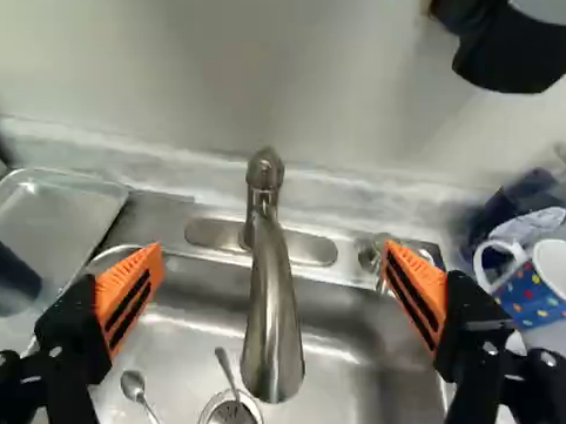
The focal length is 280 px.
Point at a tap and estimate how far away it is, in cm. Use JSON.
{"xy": [271, 320], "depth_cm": 21.7}
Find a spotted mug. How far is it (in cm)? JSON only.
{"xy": [552, 290], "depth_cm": 30.6}
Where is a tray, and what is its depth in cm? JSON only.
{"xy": [71, 202], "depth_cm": 50.8}
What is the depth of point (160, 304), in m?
0.57
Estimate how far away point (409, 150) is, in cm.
43.0
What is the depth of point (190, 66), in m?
0.38
